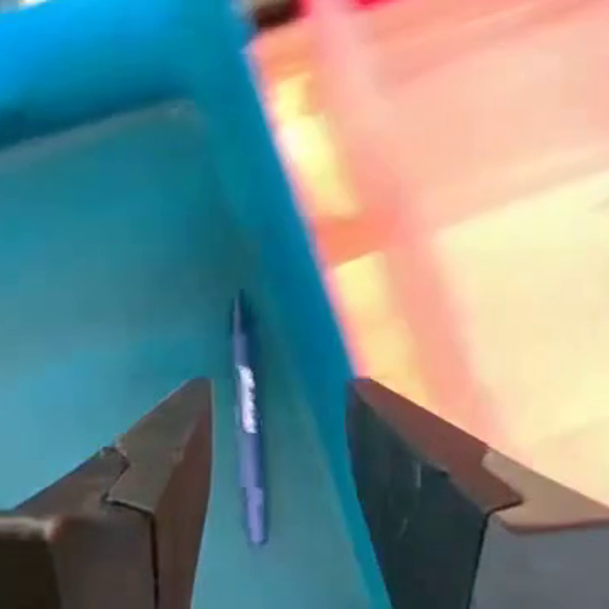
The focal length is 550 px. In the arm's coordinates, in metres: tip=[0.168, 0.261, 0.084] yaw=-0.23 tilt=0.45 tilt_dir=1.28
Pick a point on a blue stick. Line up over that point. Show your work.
Blue stick: pixel (247, 415)
Where the gripper would land: (261, 387)
Offset right in the picture ≈ -0.005 m
Offset up in the picture ≈ -0.010 m
Picture right, in the arm's axes = (cos(yaw), sin(yaw)) = (cos(-0.23), sin(-0.23)) = (0.974, -0.228)
Picture up, in the arm's axes = (-sin(yaw), cos(yaw)) = (0.228, 0.974)
Move = offset right * picture right + offset up * picture up = -0.005 * (0.974, -0.228) + (-0.010) * (0.228, 0.974) = (-0.007, -0.009) m
Goal = tip + move = (0.168, 0.261) + (-0.007, -0.009) = (0.161, 0.252) m
Length of the move = sqrt((-0.007)^2 + (-0.009)^2) = 0.011 m
Already lined up (within 0.02 m)? 0.011 < 0.02, so yes
